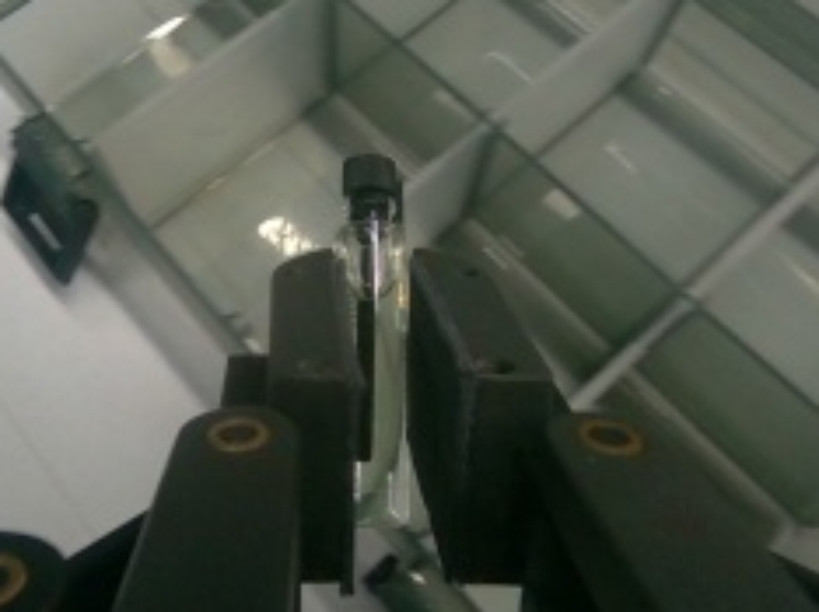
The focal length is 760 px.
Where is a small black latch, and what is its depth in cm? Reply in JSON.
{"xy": [47, 201], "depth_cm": 16.9}
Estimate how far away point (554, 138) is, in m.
0.188
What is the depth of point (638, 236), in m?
0.178
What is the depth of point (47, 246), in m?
0.179
